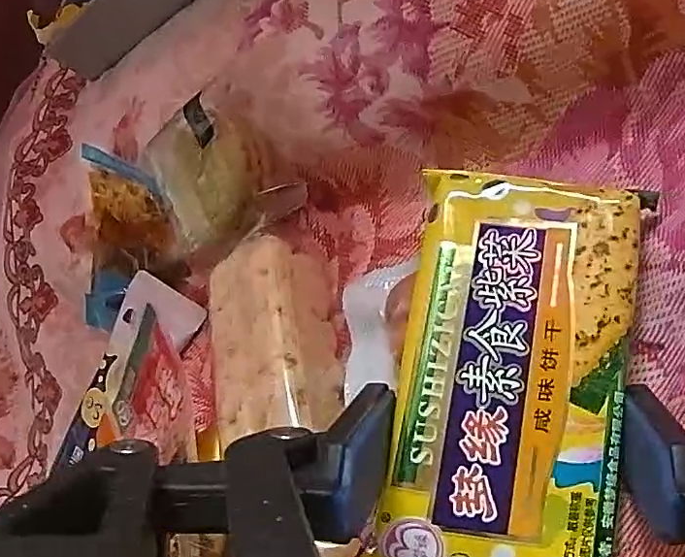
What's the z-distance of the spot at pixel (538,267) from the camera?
0.16 m.
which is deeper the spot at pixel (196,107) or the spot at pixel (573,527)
The spot at pixel (196,107).
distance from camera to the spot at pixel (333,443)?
0.11 m.
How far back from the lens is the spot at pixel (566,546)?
0.13 m.
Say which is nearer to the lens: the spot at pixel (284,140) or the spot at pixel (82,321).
The spot at pixel (284,140).
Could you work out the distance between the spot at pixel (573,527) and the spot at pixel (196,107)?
0.19 m.
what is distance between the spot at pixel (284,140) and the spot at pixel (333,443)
0.16 m.
